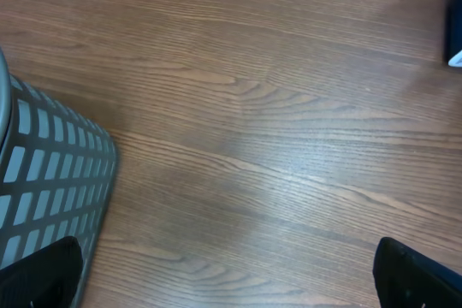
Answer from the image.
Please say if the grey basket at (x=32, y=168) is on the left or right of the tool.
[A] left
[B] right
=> [A]
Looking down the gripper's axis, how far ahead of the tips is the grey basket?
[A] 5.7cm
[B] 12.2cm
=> [B]
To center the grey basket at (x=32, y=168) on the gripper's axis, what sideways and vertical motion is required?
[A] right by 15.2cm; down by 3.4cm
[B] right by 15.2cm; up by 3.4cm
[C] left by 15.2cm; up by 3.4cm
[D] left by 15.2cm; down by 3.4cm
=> [D]
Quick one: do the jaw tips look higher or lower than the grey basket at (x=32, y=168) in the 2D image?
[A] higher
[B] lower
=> [B]
